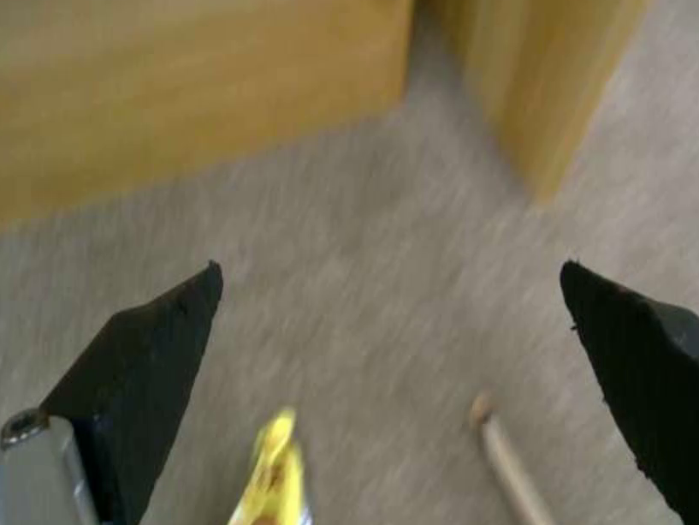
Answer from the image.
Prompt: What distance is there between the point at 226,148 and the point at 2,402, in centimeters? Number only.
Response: 26.6

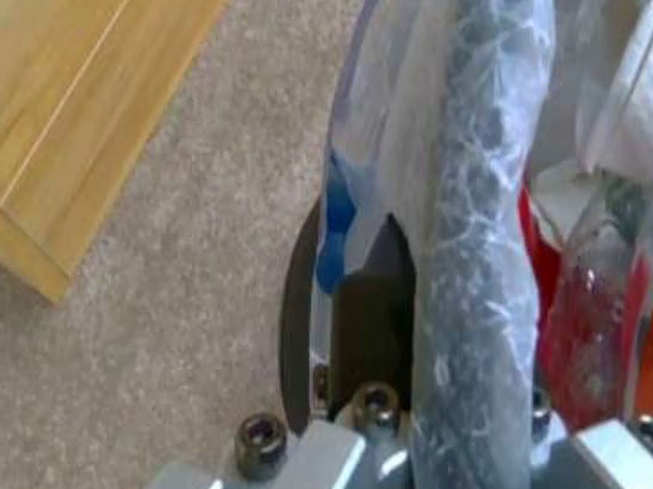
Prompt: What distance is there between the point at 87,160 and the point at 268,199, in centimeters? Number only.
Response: 12.4

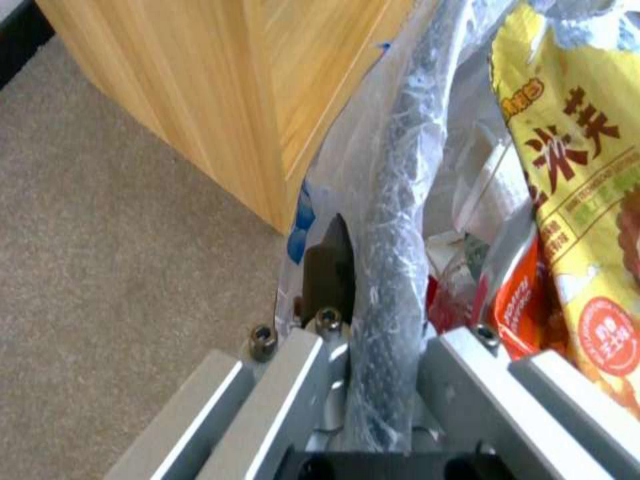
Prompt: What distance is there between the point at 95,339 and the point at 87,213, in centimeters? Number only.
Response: 14.0

